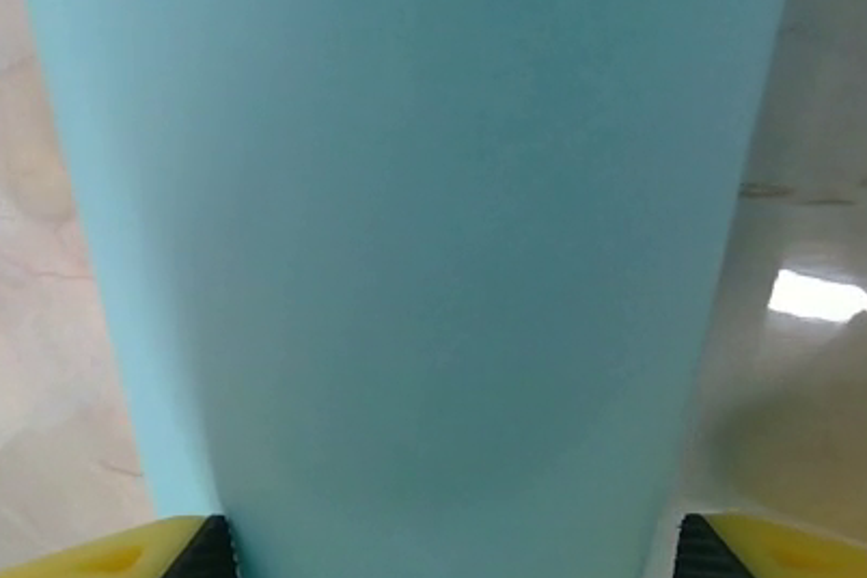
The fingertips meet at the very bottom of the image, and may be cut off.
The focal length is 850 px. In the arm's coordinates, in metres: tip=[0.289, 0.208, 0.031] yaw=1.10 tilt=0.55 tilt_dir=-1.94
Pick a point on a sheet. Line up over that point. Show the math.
Sheet: pixel (406, 149)
Spot straight below the gripper: (454, 557)
Offset right in the picture ≈ -0.001 m
Offset up in the picture ≈ 0.049 m
Picture right, in the arm's axes = (cos(yaw), sin(yaw)) = (cos(1.10), sin(1.10)) = (0.454, 0.891)
Picture up, in the arm's axes = (-sin(yaw), cos(yaw)) = (-0.891, 0.454)
Move = offset right * picture right + offset up * picture up = -0.001 * (0.454, 0.891) + 0.049 * (-0.891, 0.454) = (-0.044, 0.021) m
Target = tip + move = (0.289, 0.208) + (-0.044, 0.021) = (0.245, 0.229) m
Distance to move = sqrt((-0.044)^2 + 0.021^2) = 0.049 m
Lined up before moving (within 0.02 m)? 0.049 >= 0.02, so no
